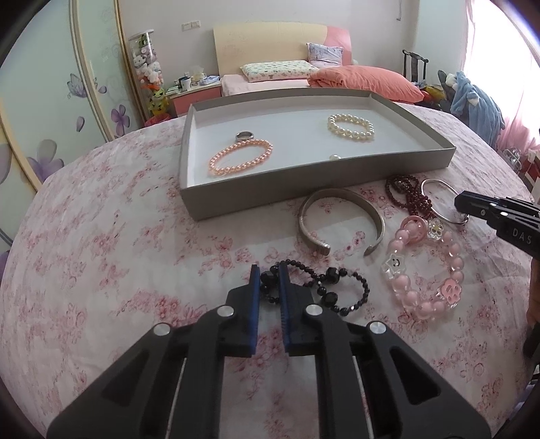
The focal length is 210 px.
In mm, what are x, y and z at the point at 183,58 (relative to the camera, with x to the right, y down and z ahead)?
(-829, -1557, 1418)

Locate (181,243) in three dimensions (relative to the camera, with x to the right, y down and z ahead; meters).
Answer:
(-0.066, 0.017, 0.146)

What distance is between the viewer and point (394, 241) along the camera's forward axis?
0.129 meters

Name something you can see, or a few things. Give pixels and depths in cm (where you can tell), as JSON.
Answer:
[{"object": "black bead bracelet", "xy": [324, 290]}, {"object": "tray", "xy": [236, 199], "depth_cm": 15.0}]

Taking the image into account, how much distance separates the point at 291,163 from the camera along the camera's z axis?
199 millimetres

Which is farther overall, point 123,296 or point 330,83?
point 330,83

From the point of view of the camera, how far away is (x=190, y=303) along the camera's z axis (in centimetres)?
11.7

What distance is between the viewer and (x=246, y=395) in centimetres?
8.1

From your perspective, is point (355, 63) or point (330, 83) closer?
point (330, 83)

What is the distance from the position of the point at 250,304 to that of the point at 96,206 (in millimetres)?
222

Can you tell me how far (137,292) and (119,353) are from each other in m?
0.048

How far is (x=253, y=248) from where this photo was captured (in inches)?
5.59

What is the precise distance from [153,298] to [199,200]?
77mm

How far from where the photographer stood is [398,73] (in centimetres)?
98.5

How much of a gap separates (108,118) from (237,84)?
3.420ft

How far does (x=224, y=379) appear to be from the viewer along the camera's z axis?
0.087m

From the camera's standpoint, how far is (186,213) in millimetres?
165

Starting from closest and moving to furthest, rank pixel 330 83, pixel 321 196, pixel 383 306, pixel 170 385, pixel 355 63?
1. pixel 170 385
2. pixel 383 306
3. pixel 321 196
4. pixel 330 83
5. pixel 355 63
